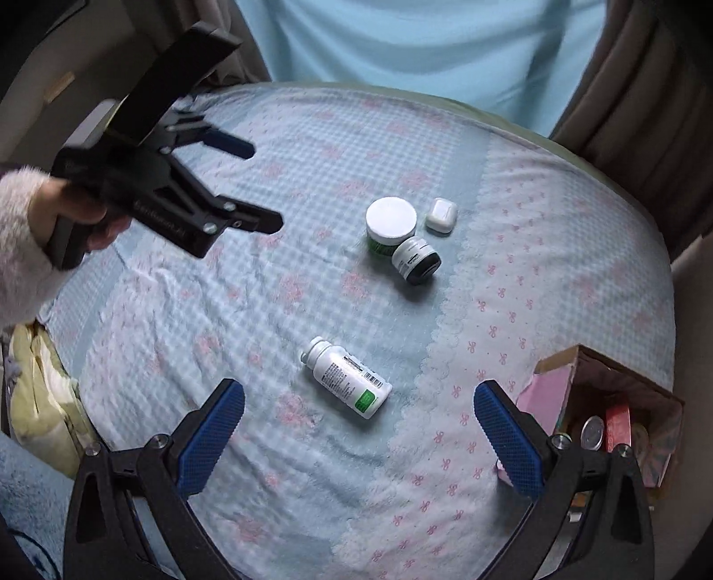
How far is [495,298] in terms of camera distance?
0.350m

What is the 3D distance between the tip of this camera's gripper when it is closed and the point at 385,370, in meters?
0.209

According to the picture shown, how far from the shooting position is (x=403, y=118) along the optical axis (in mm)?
496

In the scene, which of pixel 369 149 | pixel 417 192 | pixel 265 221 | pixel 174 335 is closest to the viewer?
pixel 265 221

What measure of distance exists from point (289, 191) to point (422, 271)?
27.6 cm

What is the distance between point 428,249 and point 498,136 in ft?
1.295

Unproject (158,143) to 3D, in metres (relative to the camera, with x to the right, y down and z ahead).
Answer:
(-0.122, -0.099, 0.112)

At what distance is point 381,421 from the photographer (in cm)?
30.8

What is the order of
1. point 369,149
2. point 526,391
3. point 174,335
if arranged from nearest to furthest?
point 526,391 < point 174,335 < point 369,149

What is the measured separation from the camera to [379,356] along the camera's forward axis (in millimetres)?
337

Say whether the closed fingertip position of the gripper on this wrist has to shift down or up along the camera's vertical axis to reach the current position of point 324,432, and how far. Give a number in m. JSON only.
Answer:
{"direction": "down", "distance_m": 0.118}

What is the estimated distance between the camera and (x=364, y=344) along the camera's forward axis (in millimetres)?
344

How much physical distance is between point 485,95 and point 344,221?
74.5 cm

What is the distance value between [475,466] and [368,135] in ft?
1.959

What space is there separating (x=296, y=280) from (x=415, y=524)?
36.8cm

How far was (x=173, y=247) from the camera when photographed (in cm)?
42.1

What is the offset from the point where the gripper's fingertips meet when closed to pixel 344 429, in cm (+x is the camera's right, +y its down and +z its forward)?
(-1.7, 11.3, 17.8)

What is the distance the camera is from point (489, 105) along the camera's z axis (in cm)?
65.2

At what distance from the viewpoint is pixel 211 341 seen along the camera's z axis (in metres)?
0.355

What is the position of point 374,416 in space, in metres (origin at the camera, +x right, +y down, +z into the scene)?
(0.021, 0.134, 0.312)

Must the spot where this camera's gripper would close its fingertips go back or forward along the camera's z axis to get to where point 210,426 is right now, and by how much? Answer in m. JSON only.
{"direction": "back", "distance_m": 0.048}

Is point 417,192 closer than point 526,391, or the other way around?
point 526,391

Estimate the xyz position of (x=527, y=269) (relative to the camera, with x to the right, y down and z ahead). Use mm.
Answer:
(261, -55, 358)

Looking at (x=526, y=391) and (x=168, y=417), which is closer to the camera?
(x=526, y=391)

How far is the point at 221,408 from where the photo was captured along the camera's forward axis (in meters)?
0.091

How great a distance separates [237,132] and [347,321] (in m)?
0.561
